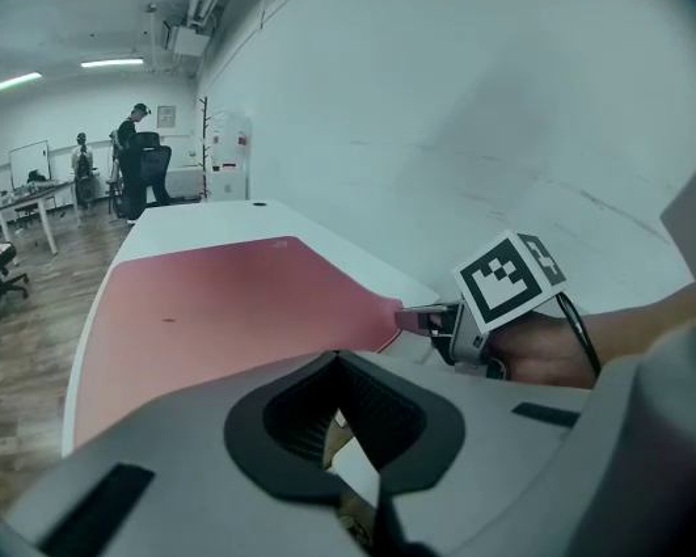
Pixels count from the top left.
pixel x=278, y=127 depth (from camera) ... 96 cm.
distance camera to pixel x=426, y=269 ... 62 cm.
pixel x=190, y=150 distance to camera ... 336 cm.
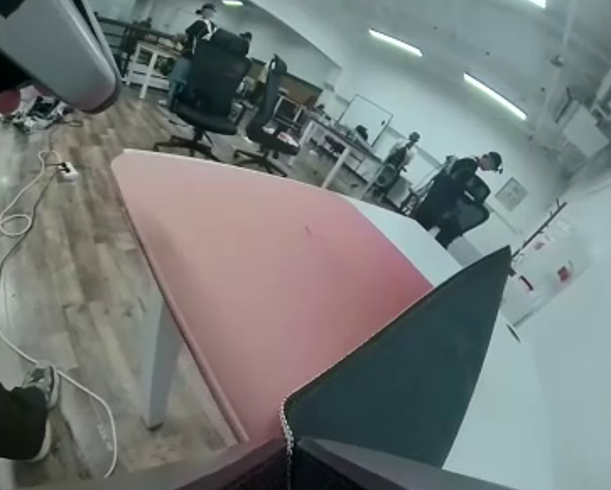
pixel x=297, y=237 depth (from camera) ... 27 cm.
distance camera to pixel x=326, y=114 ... 621 cm.
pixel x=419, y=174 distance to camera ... 526 cm.
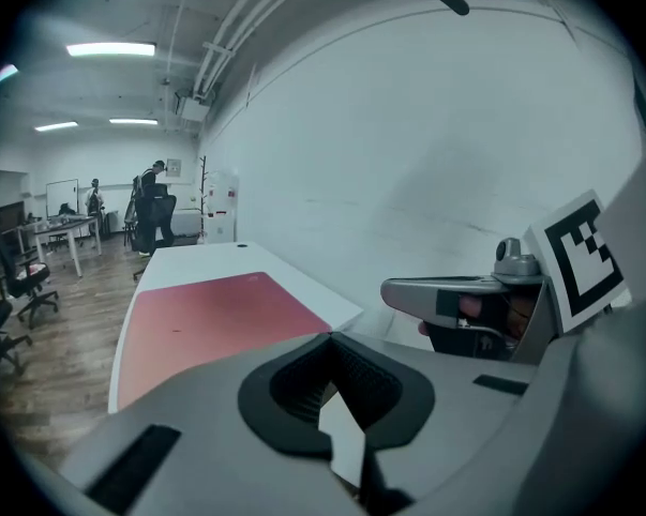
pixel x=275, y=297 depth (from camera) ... 48 cm.
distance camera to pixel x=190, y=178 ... 385 cm.
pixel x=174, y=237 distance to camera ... 236 cm.
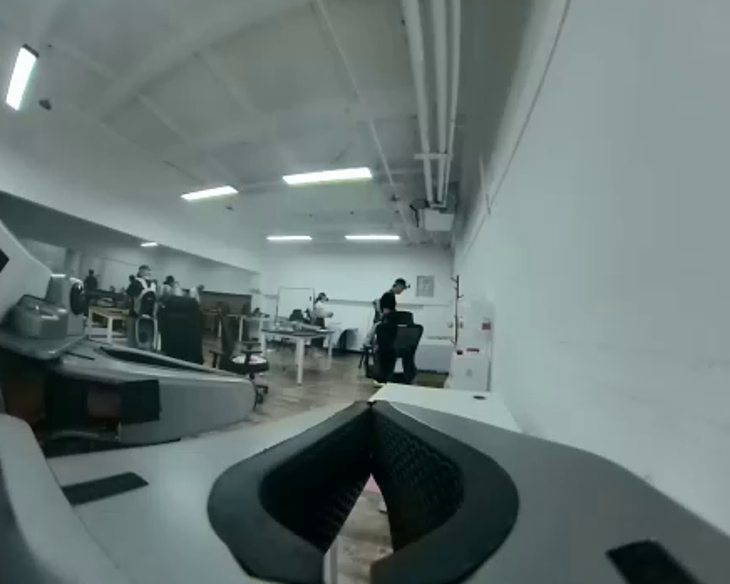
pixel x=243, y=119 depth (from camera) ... 275 cm.
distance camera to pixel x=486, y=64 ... 157 cm.
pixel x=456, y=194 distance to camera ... 397 cm.
